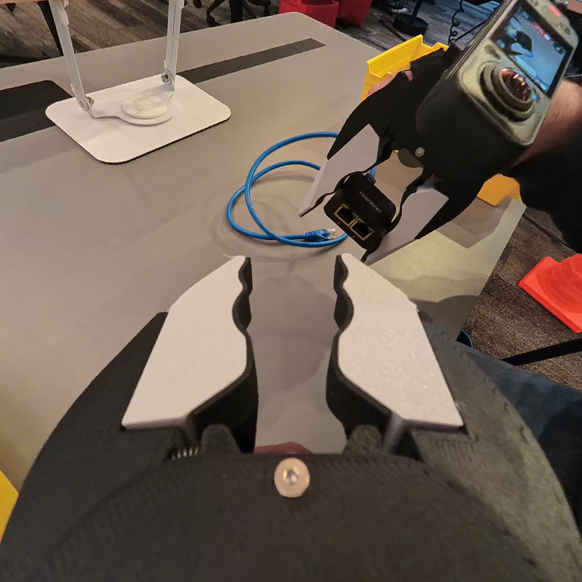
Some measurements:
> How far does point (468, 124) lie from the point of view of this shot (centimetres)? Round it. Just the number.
11
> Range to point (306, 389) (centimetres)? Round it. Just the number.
26
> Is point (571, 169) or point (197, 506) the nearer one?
point (197, 506)
